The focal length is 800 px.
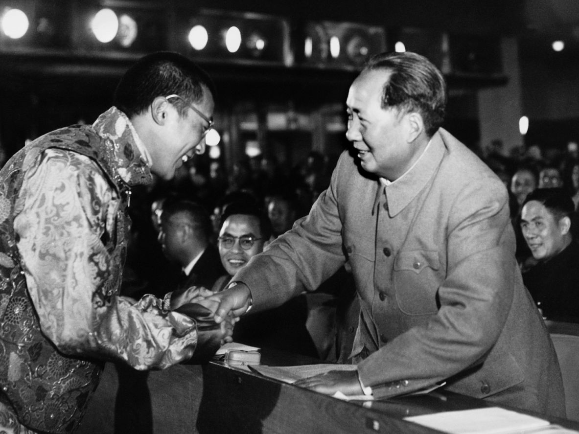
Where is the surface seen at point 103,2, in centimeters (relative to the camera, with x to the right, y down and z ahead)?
(-269, -310, 1143)

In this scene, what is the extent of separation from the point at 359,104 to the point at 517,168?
653cm

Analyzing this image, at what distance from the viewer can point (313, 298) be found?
168 inches

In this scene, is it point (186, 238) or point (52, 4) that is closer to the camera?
point (186, 238)

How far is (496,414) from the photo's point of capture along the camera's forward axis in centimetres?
176

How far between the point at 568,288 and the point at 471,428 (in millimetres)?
3153

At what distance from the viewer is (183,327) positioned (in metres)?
1.96

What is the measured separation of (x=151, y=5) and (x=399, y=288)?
10447mm

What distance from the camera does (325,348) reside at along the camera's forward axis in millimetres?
3955

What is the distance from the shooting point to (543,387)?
2071 millimetres

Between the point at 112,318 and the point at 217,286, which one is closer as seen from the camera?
the point at 112,318

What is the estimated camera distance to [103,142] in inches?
75.7

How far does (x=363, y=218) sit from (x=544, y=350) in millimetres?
594

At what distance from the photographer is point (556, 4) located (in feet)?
40.5

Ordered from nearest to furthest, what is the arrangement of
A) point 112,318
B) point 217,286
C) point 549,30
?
1. point 112,318
2. point 217,286
3. point 549,30

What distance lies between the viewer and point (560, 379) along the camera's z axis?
84.4 inches

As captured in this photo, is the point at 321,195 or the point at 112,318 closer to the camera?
the point at 112,318

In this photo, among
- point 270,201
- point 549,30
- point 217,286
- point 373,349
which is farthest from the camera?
point 549,30

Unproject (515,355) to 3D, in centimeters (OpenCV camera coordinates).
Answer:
(57, 35, 203)

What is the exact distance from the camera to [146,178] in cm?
200

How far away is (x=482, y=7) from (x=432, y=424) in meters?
12.2

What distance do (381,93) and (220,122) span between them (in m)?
12.4

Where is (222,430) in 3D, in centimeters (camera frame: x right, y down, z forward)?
(-19, 59, 221)
